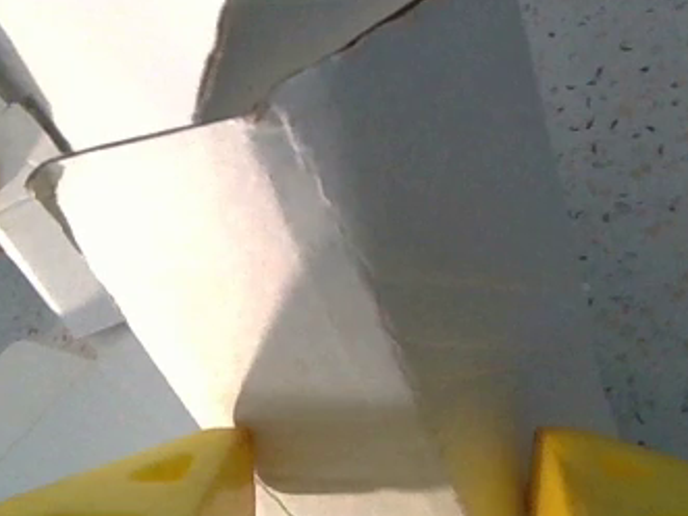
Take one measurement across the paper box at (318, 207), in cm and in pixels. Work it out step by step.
Actual size ≈ 5.1 cm
Opposite edges: (131, 326), (531, 73)
Apparent size = √((531 − 131)² + (326 − 73)²) = 473 px
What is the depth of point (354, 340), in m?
0.074
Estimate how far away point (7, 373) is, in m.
0.311
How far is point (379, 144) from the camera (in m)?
0.070
